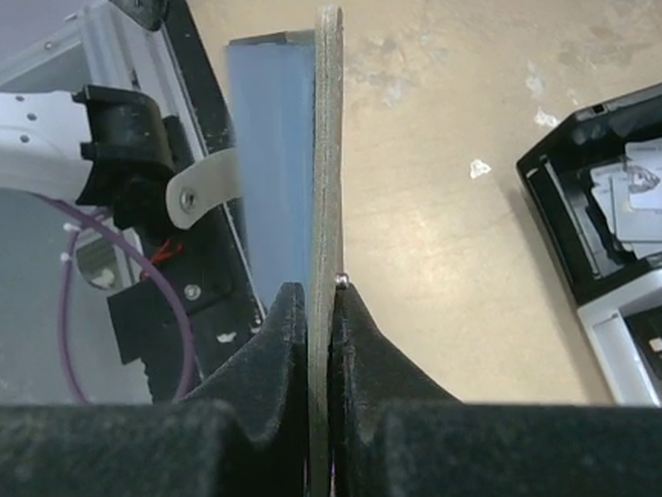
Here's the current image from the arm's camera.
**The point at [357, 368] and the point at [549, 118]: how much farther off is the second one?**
41.1 centimetres.

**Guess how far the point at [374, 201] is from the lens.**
51.8 centimetres.

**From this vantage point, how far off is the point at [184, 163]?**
57.2 centimetres.

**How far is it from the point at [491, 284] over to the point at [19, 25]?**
57.8 centimetres.

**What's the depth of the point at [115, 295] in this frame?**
54.2 centimetres.

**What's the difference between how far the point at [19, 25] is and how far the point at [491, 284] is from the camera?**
18.5 centimetres.

